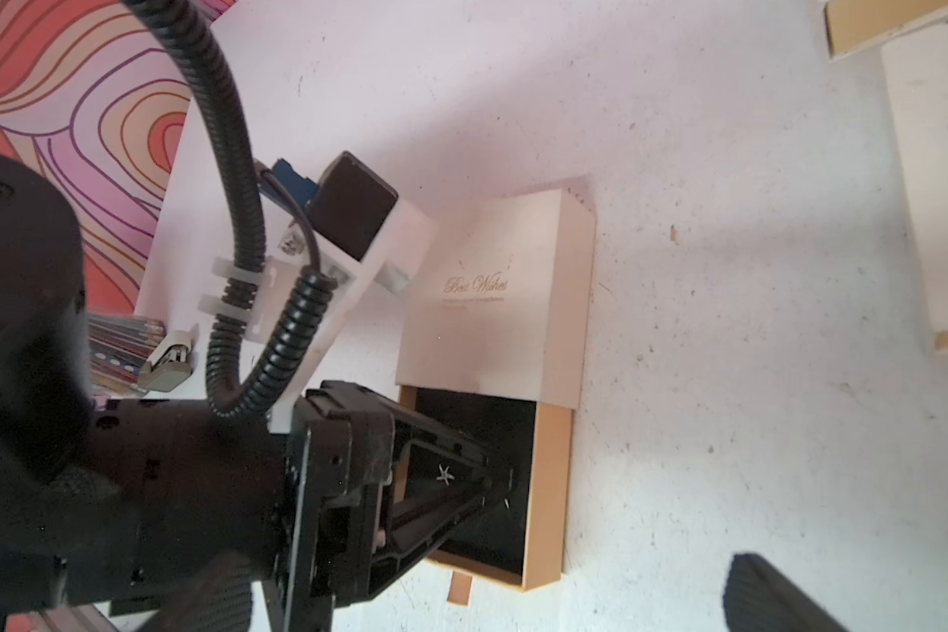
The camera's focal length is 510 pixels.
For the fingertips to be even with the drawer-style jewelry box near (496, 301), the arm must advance 16 cm.
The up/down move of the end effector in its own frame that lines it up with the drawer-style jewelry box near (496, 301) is 3 cm down.
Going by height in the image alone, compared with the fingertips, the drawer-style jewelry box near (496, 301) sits higher.
